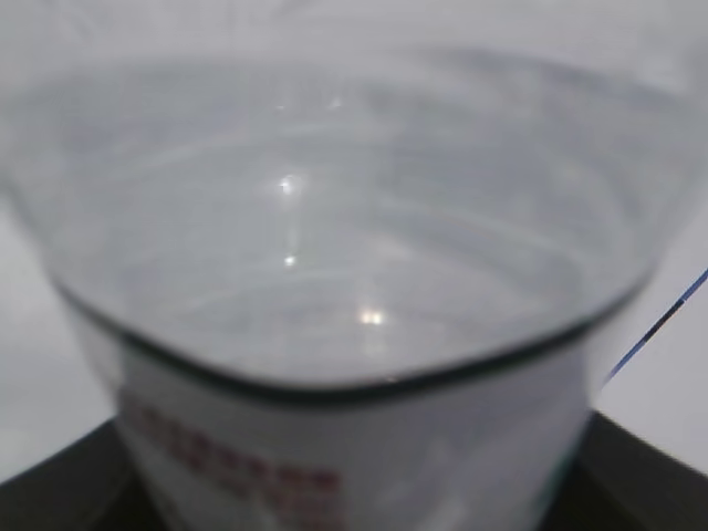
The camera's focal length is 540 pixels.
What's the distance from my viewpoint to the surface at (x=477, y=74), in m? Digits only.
0.338
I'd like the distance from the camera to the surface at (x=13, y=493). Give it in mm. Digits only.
65
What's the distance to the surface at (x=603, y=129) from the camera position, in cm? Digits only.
32.2
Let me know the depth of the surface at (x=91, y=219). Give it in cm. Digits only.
26.4
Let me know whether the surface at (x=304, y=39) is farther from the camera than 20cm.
yes
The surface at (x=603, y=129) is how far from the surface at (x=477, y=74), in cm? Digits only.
8.2
